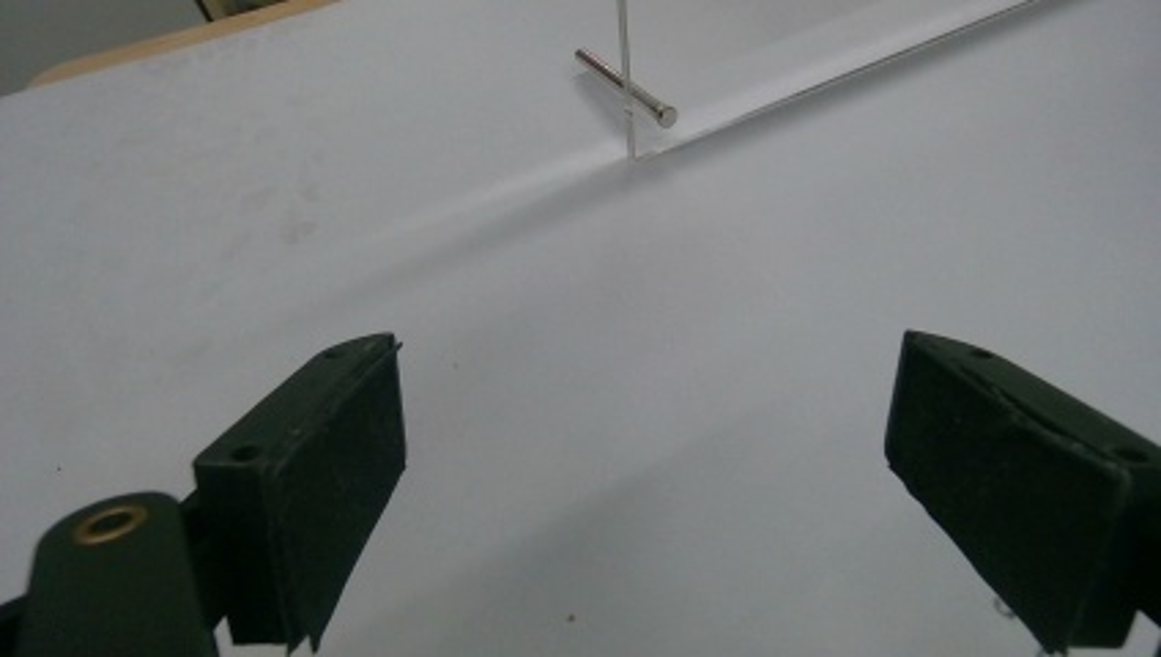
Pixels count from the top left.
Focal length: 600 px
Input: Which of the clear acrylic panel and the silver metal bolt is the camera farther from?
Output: The clear acrylic panel.
